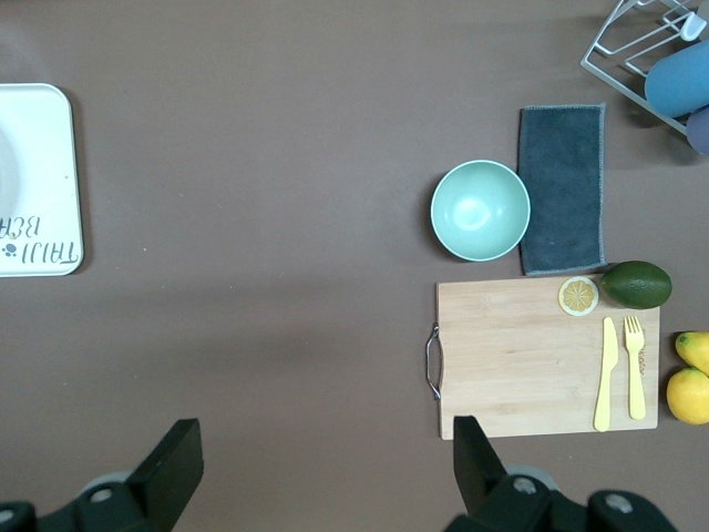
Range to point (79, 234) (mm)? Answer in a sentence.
The camera sees point (79, 234) at a depth of 610 mm.
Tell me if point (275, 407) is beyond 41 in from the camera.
No.
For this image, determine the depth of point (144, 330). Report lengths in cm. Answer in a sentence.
In this image, the depth of point (144, 330) is roughly 62.6 cm.
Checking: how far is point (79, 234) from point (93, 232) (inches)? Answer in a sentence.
Measured in 3D, the distance from point (79, 234) to point (93, 232) is 0.8 in.
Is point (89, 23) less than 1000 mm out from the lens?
Yes.
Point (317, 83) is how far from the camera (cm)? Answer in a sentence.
The depth of point (317, 83) is 59.6 cm.
